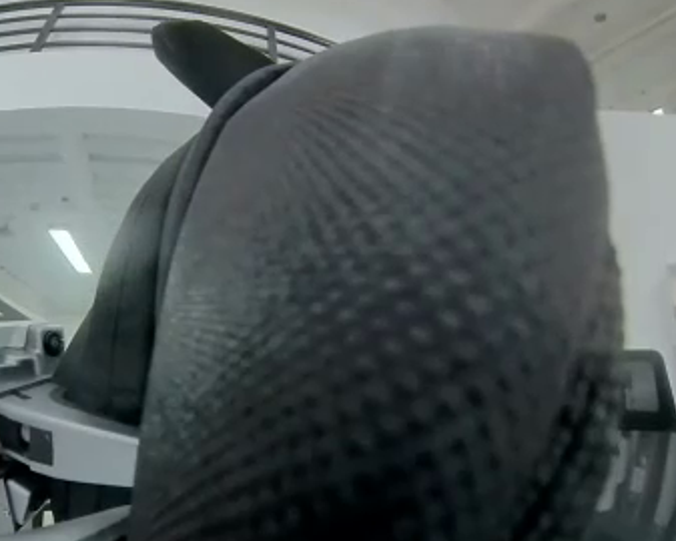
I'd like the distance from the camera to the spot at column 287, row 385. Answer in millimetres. About 71 mm
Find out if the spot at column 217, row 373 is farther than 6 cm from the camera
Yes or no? Yes
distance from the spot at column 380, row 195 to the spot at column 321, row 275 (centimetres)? About 2.8 cm
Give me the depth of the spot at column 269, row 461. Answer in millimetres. About 61 mm
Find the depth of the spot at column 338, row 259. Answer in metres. About 0.086 m
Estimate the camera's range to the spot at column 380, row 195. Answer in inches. About 3.5 in
